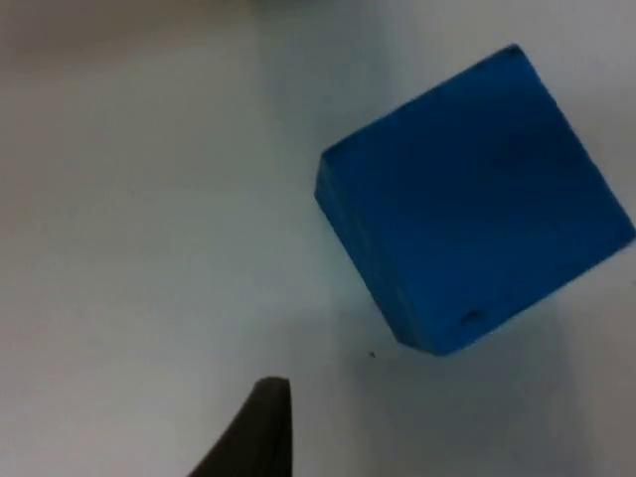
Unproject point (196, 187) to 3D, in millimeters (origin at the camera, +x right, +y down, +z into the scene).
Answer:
(-42, -24, 211)

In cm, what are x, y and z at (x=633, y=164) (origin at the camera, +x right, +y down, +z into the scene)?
(11.5, -3.3, 22.2)

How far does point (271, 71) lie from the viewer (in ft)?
0.713

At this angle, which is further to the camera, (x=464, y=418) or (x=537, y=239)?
(x=464, y=418)

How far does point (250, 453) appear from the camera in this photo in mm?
85

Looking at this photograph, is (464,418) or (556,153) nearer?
(556,153)

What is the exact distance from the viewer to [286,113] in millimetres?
216

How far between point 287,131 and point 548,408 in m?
0.132

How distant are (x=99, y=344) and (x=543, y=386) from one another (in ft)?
0.495

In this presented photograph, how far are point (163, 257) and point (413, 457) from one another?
0.108 m

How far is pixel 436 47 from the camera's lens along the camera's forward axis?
0.730 feet

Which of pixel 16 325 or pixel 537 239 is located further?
pixel 16 325

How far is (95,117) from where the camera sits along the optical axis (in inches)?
8.30

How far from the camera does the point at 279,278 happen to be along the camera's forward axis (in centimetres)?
20.9

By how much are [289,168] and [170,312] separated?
0.065m

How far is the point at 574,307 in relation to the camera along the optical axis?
0.214 metres

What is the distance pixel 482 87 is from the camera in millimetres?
151

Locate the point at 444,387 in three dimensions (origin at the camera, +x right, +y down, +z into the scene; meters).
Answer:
(0.044, 0.045, 0.208)

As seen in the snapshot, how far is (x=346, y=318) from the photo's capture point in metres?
0.209

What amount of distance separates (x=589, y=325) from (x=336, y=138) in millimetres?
111

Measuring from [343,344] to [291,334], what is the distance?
0.059 feet
